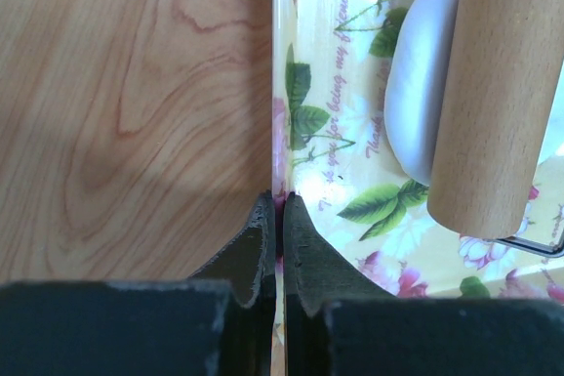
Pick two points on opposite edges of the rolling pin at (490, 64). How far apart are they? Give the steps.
Physical size ≈ 3.0 cm
Endpoints: (450, 54), (557, 81)
Size in pixels = √((557 - 450)² + (81 - 54)²) = 110 px
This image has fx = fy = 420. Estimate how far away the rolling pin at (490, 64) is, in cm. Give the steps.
Distance from the camera = focal length · physical size / size in pixels = 420 · 3.0 / 110 = 11.5 cm
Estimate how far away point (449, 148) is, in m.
0.132
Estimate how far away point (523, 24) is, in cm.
11.2
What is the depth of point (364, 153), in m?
0.155
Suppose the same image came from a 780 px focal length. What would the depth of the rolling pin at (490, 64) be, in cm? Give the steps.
Distance from the camera = focal length · physical size / size in pixels = 780 · 3.0 / 110 = 21.3 cm
